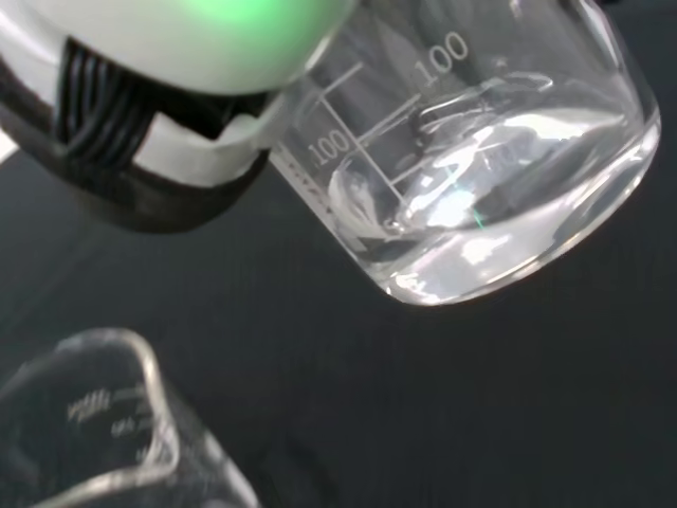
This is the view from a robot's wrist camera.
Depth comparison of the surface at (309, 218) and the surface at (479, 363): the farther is the surface at (309, 218).
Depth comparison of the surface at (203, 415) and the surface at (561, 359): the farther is the surface at (203, 415).
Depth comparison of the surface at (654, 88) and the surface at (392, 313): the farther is the surface at (654, 88).
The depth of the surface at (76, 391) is 34.4 cm.
